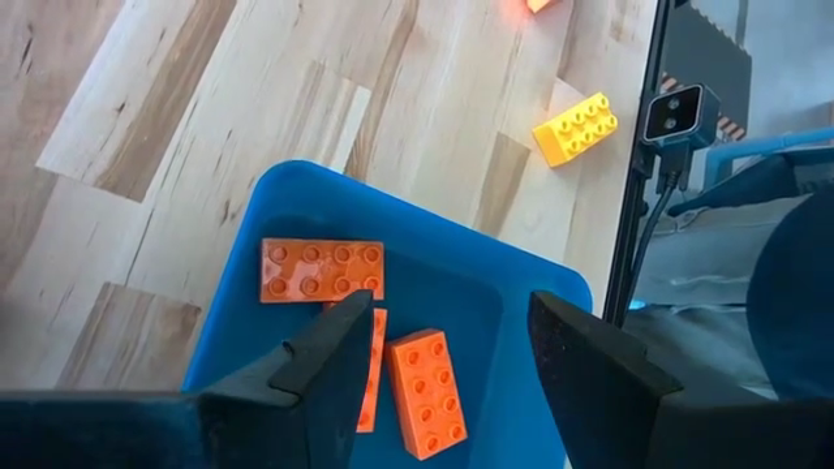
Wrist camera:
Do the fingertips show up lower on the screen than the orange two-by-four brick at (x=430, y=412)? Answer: nope
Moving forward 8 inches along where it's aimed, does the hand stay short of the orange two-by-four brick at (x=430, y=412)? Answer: nope
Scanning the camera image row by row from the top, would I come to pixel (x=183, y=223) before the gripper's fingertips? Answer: yep
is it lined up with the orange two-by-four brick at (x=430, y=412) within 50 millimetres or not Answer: nope
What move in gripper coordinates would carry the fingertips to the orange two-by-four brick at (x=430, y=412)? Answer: 0.2 inches to the left; 4.5 inches down; 3.5 inches forward
